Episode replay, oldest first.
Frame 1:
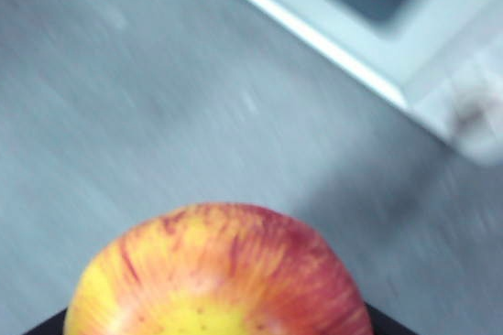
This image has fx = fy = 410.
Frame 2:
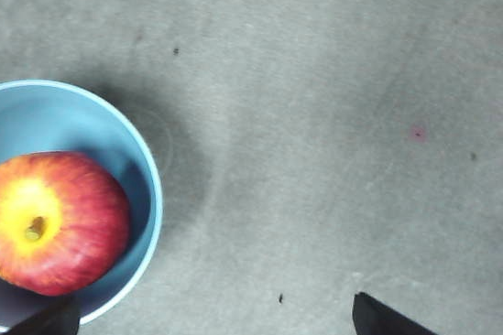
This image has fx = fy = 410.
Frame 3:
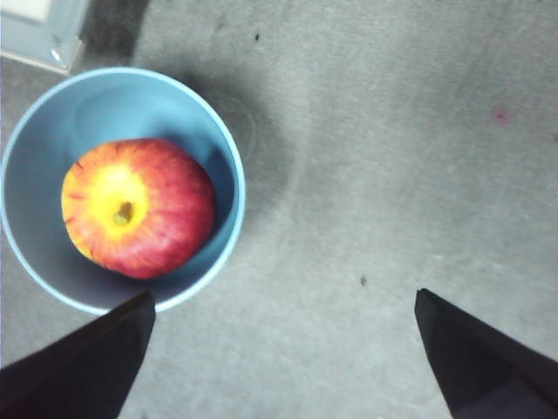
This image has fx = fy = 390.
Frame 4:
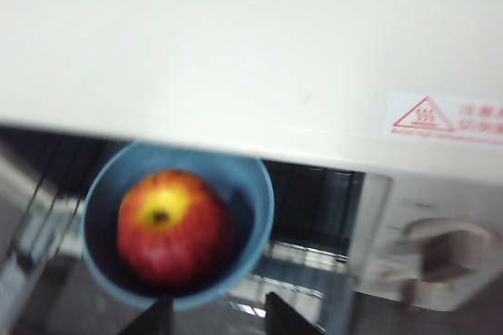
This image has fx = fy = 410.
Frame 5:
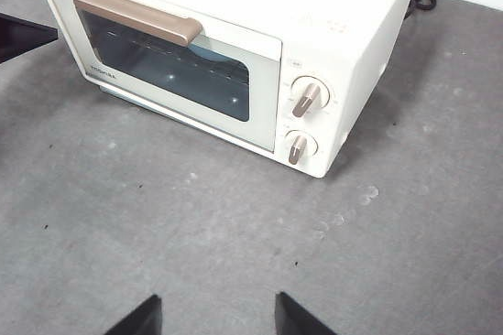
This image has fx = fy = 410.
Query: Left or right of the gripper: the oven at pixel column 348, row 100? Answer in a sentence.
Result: It's right for the oven at pixel column 348, row 100.
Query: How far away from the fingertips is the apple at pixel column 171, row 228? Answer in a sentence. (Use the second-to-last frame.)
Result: The gap is 110 mm.
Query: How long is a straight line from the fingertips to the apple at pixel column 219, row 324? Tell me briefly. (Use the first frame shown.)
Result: Close to 56 mm.
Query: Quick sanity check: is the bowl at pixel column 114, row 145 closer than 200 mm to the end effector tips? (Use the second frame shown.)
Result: Yes.
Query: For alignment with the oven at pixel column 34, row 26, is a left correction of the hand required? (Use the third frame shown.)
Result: Yes.
